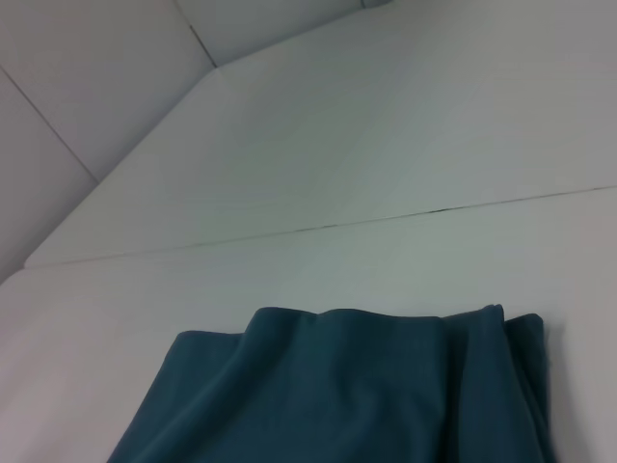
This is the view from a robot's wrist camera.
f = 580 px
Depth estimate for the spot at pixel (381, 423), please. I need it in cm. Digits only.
30.5
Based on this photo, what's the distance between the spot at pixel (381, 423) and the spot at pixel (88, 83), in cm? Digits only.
93.3
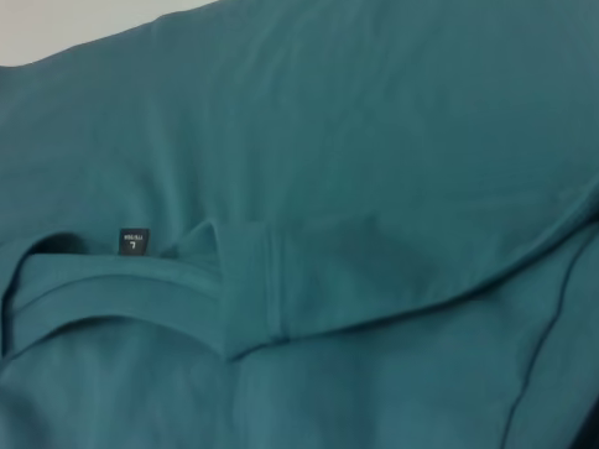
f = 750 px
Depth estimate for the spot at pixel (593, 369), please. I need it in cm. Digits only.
25.3
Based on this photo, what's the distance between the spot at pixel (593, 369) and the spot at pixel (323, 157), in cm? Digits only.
18.5
